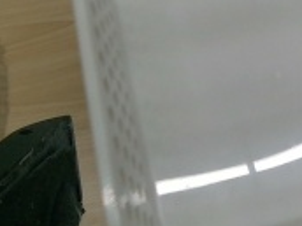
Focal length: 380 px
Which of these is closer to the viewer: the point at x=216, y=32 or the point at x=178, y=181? the point at x=178, y=181
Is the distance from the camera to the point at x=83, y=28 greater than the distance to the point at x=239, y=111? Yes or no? no
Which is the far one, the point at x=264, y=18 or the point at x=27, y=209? the point at x=264, y=18
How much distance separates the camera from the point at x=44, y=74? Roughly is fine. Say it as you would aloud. twenty-eight centimetres
